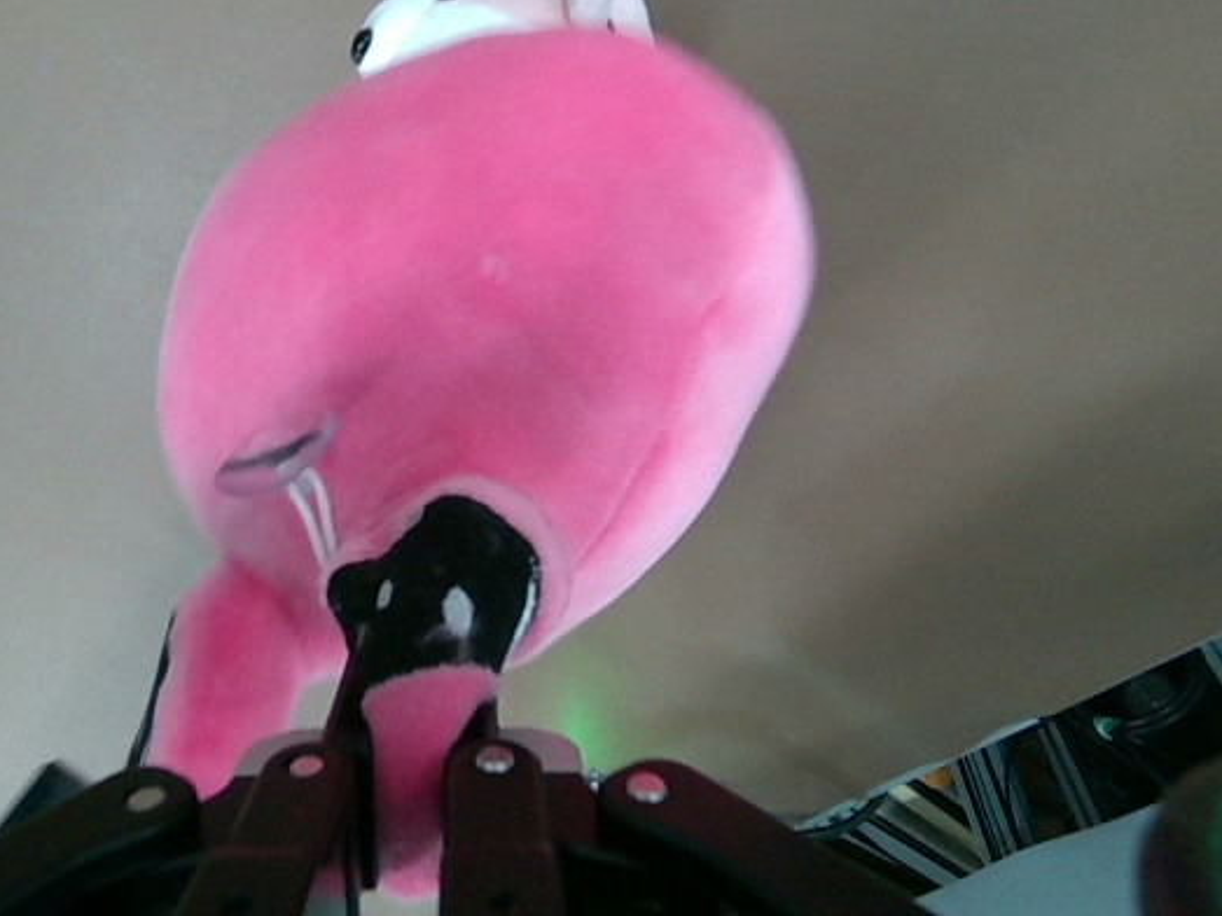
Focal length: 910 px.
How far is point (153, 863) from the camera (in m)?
0.104
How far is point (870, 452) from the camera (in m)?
0.623
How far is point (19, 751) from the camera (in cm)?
95.9
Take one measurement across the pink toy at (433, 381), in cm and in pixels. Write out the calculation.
Physical size ~ 11.2 cm
Opposite edges: (202, 217), (667, 547)
Size in pixels = sqrt((667 - 202)**2 + (547 - 217)**2) = 570 px
